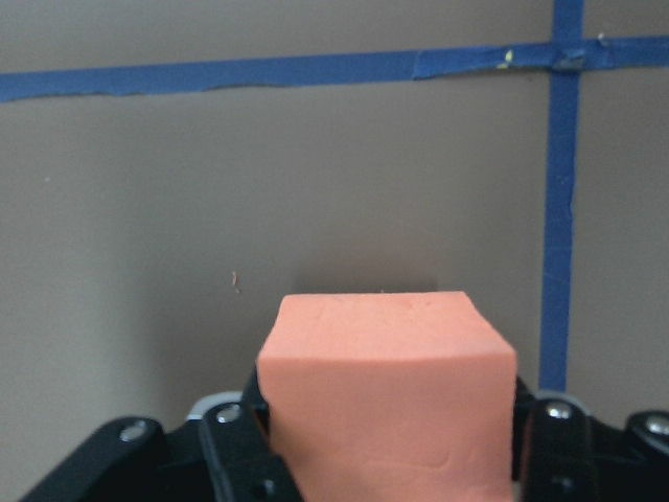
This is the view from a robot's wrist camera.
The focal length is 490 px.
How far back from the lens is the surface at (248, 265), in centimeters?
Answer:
17.9
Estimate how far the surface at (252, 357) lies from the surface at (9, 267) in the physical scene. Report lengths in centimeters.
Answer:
9.8
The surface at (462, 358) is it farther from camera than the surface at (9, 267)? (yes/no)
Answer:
no
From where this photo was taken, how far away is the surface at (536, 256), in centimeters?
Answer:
17.2
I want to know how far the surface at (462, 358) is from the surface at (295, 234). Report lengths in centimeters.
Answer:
8.3
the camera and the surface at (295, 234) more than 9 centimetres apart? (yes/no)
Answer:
yes
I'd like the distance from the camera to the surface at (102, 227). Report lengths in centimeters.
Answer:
18.0
